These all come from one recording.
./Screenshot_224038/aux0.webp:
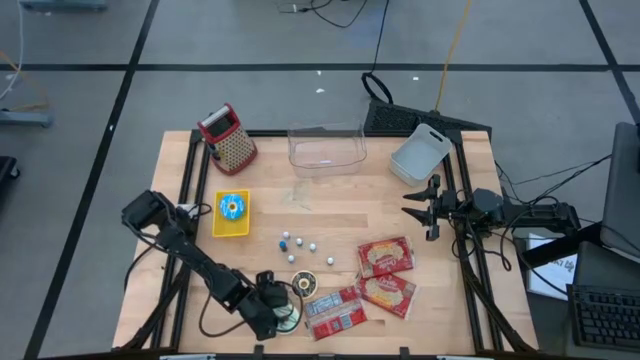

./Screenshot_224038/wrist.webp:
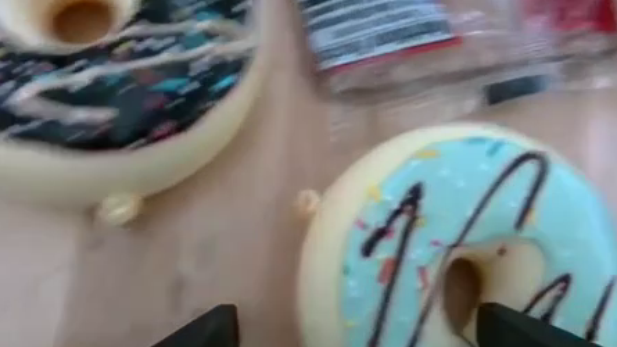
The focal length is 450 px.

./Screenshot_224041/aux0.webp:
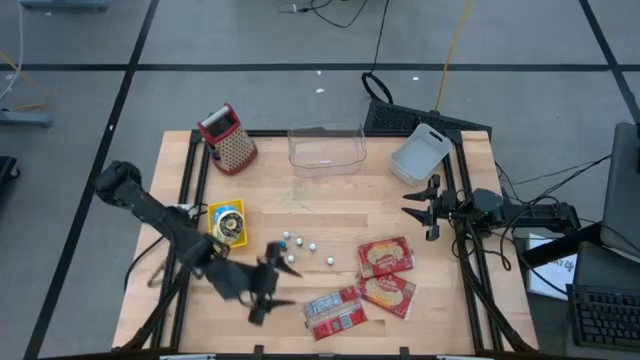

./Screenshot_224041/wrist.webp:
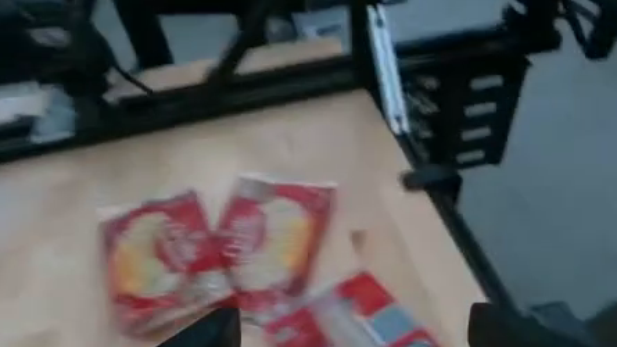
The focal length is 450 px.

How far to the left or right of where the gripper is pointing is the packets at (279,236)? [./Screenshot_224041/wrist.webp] It's 42 millimetres left.
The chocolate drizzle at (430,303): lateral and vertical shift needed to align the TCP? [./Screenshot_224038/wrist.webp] 14 millimetres right and 12 millimetres up in the gripper's own frame.
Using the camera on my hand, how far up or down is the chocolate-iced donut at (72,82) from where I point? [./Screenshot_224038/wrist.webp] Target offset 55 millimetres up.
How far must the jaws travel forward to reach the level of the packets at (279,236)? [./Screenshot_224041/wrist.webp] 310 millimetres or so.
